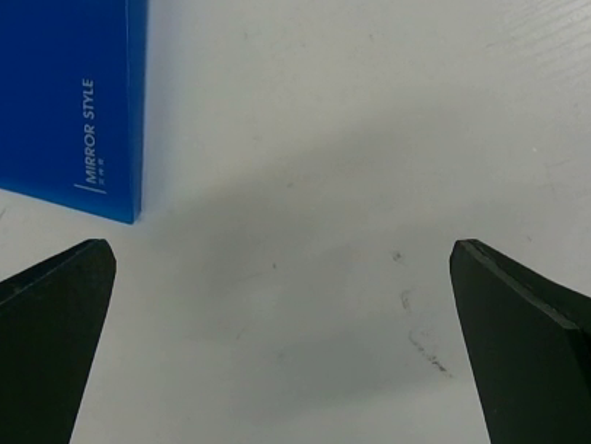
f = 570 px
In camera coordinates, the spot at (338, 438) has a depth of 29.2 cm.
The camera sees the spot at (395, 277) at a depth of 26.0 cm.
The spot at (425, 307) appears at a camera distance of 25.8 cm.
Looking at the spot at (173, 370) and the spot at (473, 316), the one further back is the spot at (173, 370).
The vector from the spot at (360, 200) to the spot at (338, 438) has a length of 12.4 cm.
